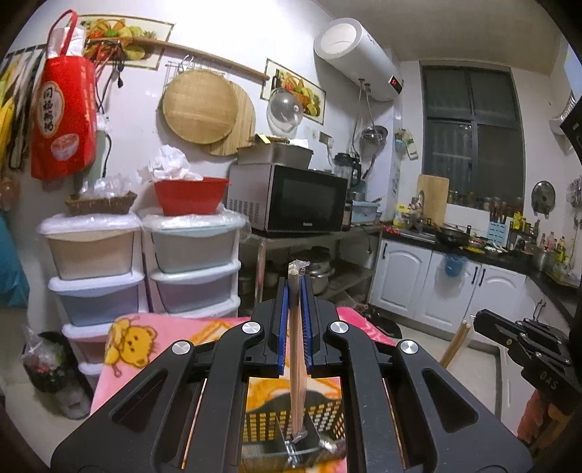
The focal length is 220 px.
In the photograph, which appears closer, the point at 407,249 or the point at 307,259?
the point at 307,259

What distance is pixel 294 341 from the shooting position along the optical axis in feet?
0.37

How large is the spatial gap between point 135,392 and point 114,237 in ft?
2.10

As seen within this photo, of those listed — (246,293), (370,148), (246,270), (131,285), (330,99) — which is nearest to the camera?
(131,285)

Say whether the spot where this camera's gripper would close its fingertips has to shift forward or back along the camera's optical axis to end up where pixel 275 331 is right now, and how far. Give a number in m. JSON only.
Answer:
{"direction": "back", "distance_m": 0.053}

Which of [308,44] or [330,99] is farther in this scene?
[330,99]

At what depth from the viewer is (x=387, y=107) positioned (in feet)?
5.74

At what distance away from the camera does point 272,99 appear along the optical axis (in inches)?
44.51

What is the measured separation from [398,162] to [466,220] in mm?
882

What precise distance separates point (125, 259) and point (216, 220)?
324mm

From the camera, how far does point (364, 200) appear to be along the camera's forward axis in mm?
1545

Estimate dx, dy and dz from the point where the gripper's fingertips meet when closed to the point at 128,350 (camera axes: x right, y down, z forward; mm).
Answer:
(-406, 261, 262)

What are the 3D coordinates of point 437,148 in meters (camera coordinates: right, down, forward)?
(1.544, -0.874, 1.867)

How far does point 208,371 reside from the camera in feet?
0.21

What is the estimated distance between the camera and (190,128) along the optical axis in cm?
82.3

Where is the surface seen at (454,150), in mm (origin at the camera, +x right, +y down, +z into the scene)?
(1686, -837, 1736)

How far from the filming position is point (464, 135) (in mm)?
1614

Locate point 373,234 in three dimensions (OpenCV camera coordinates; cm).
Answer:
(65.1, 2.2, 168.5)

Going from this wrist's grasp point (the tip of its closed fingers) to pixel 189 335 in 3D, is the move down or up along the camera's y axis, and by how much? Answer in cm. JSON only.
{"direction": "down", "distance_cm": 25.1}

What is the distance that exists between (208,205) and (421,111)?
88.01 inches

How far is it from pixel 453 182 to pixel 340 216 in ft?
5.37

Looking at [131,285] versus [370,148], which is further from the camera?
[370,148]

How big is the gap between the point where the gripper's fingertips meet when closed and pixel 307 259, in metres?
1.04

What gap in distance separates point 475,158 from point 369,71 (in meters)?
1.36

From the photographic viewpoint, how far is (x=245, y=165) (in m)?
0.94

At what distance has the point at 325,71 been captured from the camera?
4.568 ft

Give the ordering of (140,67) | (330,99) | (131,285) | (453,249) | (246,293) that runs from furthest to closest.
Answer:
(330,99) > (453,249) > (246,293) > (140,67) > (131,285)
